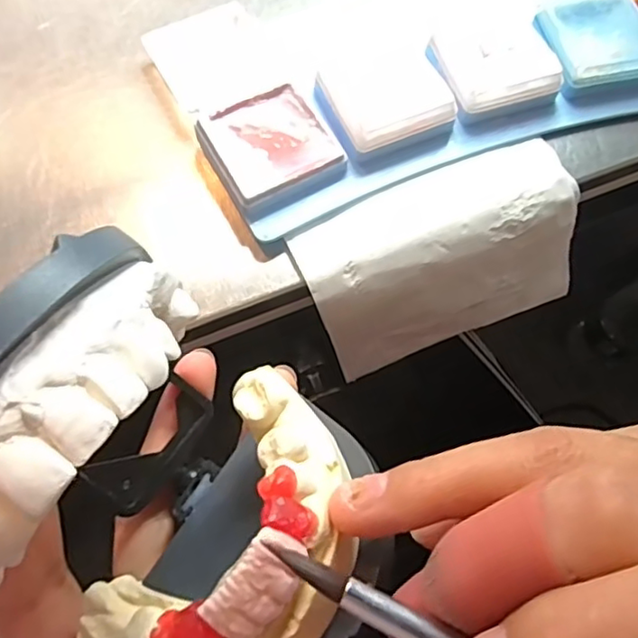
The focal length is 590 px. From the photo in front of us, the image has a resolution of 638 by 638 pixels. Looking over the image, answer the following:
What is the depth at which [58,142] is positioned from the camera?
8.67 inches

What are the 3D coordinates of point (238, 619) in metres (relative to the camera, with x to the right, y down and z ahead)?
(-0.014, 0.053, 0.118)

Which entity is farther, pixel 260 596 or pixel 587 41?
pixel 587 41

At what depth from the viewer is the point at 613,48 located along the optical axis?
0.22 meters

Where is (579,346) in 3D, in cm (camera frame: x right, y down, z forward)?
(46.1, 4.6, 103.0)

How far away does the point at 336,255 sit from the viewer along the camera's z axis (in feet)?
0.67

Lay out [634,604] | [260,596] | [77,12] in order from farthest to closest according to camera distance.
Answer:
[77,12]
[260,596]
[634,604]

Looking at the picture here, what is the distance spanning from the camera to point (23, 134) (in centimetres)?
22.1

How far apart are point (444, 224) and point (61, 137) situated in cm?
14.5

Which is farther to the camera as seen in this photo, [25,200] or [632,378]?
[632,378]

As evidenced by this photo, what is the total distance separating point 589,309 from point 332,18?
900 mm

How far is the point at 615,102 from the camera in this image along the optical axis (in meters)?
0.22

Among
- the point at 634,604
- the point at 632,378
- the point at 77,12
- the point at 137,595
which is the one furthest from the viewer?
the point at 632,378

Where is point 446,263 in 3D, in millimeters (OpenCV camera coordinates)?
(47, -21, 213)

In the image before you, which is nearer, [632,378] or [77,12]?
[77,12]

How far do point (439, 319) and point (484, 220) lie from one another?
0.159 ft

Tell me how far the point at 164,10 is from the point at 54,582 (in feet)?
0.69

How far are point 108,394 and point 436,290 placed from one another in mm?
147

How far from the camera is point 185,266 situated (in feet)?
0.67

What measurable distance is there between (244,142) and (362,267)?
0.199 ft

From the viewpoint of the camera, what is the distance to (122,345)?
10.4 centimetres

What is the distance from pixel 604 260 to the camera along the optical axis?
932mm

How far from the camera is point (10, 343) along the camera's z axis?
0.302 feet
